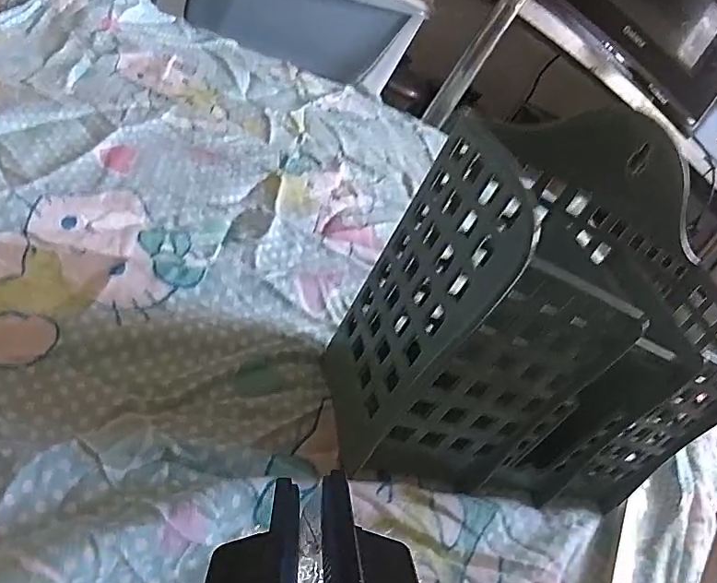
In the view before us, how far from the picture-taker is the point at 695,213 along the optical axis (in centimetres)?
147.7

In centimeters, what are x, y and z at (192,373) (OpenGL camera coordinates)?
(-6.0, -2.9, -20.0)

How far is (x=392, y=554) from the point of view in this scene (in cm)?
9.0

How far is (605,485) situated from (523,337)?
14.3 centimetres

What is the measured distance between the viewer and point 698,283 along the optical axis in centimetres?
26.3

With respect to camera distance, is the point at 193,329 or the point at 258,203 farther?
the point at 258,203

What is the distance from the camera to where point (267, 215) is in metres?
0.309

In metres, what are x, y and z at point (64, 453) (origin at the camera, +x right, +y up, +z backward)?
(-0.087, -0.046, -0.147)

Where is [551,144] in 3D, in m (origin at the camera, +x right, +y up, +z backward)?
(0.076, 0.059, -0.211)

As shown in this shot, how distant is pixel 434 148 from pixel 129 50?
1.018 feet

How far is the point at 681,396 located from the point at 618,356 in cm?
7.4

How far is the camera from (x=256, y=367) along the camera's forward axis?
0.718 feet

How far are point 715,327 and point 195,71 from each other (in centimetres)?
40.9

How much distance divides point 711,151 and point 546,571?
141.9 centimetres

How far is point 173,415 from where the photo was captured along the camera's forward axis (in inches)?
7.14

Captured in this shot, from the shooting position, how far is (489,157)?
0.573 ft

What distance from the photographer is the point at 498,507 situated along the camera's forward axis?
0.226 m

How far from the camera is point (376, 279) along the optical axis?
22.5 centimetres

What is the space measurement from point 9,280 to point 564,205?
0.223m

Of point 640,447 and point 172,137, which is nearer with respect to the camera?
point 640,447

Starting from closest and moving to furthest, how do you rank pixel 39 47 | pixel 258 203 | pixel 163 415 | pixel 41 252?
pixel 163 415, pixel 41 252, pixel 258 203, pixel 39 47

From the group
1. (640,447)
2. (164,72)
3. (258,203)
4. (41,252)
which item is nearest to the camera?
(41,252)

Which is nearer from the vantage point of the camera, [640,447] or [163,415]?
[163,415]
